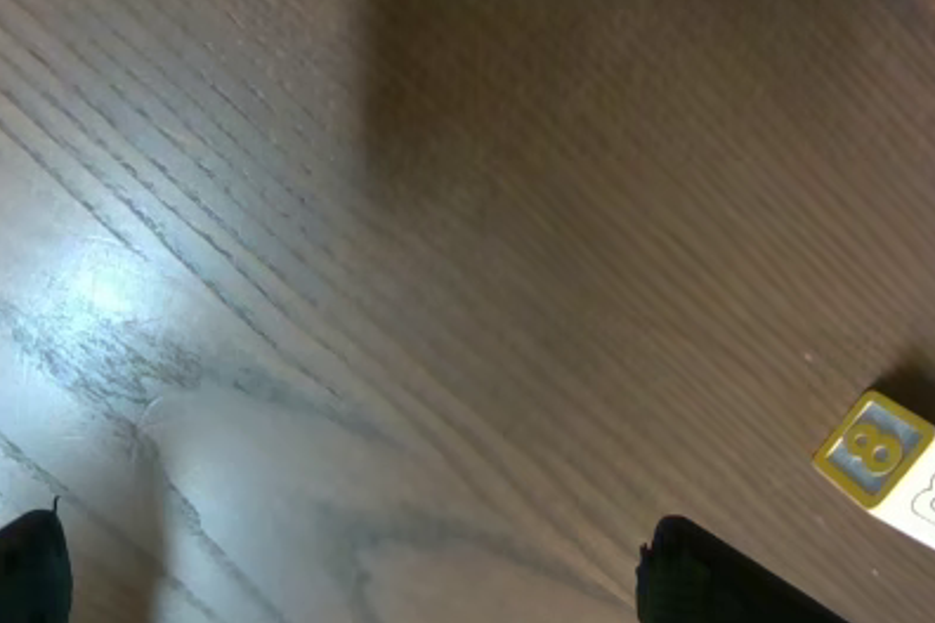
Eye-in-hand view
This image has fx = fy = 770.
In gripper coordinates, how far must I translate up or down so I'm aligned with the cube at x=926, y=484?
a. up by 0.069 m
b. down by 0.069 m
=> b
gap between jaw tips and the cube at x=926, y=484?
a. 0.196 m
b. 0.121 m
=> a
